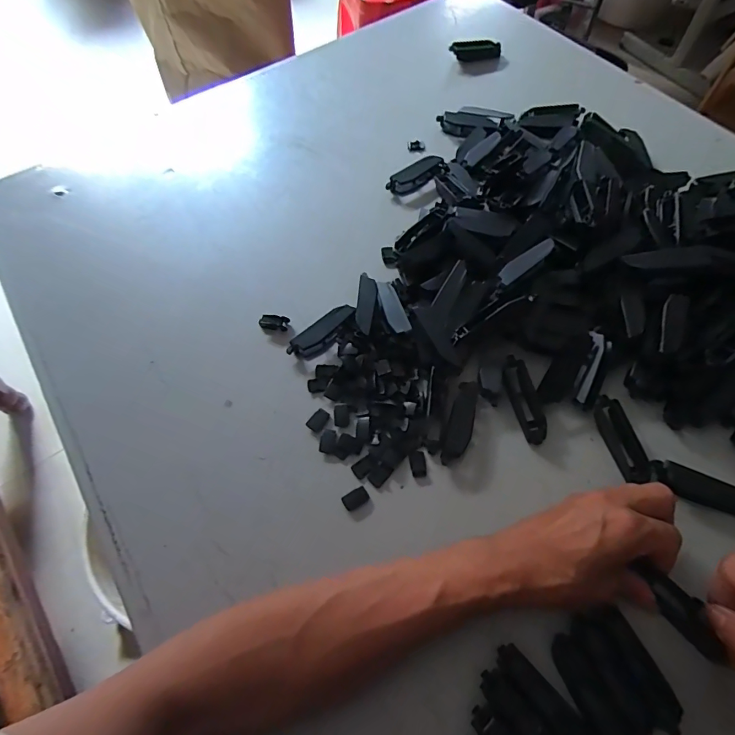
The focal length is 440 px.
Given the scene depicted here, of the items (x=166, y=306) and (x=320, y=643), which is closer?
(x=320, y=643)

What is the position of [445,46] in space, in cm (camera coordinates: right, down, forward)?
(10.8, -44.4, 60.9)

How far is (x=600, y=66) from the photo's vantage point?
59.7 cm

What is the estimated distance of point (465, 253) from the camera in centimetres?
41.3

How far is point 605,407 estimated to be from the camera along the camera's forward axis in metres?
0.367

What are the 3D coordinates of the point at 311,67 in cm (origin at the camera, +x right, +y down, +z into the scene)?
(-7.7, -41.0, 60.2)

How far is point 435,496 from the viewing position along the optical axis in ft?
1.148

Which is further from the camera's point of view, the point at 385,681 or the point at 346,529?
the point at 346,529

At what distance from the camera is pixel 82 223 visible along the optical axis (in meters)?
0.537

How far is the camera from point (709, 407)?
0.357m

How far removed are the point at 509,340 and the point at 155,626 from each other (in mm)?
356

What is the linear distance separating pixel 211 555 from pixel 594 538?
10.94 inches

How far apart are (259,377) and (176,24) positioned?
0.909 metres

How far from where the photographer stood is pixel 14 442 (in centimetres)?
106.8

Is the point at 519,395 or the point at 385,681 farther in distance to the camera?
the point at 519,395

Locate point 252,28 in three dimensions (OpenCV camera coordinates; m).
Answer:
(-0.241, -0.709, 0.920)

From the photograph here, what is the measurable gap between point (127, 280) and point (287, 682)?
16.16 inches

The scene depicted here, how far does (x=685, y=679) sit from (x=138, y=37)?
235.8 centimetres

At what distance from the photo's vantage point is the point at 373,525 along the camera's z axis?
342 mm

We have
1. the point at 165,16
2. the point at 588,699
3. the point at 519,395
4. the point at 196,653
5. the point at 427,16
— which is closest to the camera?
the point at 196,653

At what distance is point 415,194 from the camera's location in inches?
19.91

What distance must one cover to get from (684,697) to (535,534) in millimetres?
137

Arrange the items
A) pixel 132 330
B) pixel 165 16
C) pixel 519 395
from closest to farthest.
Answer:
1. pixel 519 395
2. pixel 132 330
3. pixel 165 16
